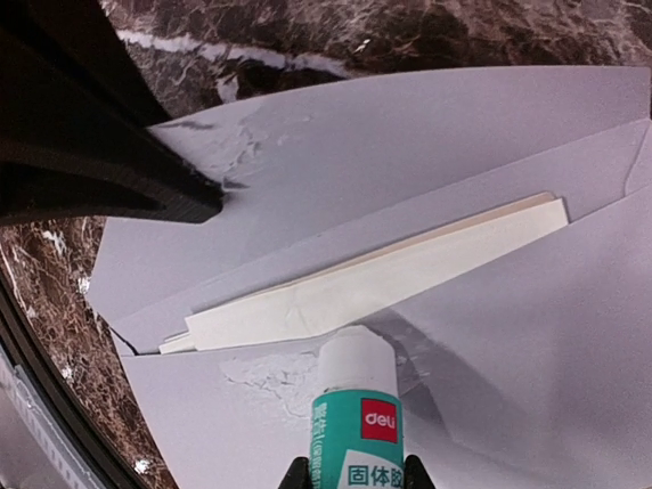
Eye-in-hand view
To move the view from the envelope at column 547, row 376 over to the glue stick at column 359, row 433, should the frame pan right or left?
Options: right | left
=> left
If the envelope at column 547, row 376 gets towed away from the middle of the image, which side goes first, right or left?
Options: right | left
=> right
